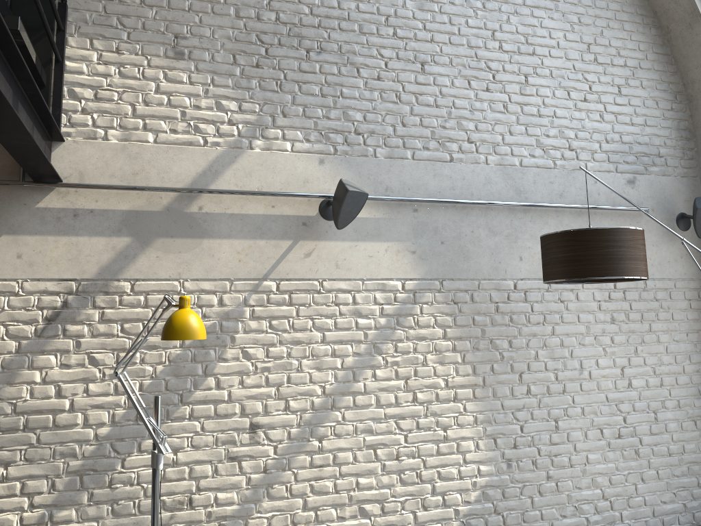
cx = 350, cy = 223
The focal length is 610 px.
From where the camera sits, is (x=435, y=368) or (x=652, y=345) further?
(x=652, y=345)

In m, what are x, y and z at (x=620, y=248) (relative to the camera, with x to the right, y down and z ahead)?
(1.42, 0.13, 3.18)

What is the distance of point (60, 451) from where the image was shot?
3134 millimetres

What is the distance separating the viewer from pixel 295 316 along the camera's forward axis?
3617 millimetres

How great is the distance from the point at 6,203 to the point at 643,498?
14.5 ft

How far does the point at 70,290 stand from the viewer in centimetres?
326

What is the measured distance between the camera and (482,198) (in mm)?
4119

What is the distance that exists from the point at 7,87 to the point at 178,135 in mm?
1246

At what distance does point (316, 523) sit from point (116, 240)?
1973mm

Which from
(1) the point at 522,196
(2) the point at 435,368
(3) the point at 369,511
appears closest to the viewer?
(3) the point at 369,511

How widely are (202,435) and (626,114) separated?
377 cm

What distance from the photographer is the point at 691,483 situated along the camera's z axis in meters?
4.28

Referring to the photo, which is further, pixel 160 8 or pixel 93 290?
pixel 160 8

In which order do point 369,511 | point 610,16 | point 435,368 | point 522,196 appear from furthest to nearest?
1. point 610,16
2. point 522,196
3. point 435,368
4. point 369,511

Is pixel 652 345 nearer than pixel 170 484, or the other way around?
pixel 170 484

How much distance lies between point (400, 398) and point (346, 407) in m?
0.35

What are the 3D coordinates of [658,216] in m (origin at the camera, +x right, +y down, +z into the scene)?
(2.32, -0.05, 4.55)

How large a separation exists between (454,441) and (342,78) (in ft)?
7.94

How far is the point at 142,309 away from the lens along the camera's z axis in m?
3.36

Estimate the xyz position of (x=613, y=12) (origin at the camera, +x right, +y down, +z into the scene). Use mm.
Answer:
(2052, -1648, 4736)

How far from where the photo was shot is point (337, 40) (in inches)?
156

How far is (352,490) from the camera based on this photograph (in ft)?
11.7

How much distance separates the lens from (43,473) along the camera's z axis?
3097 mm
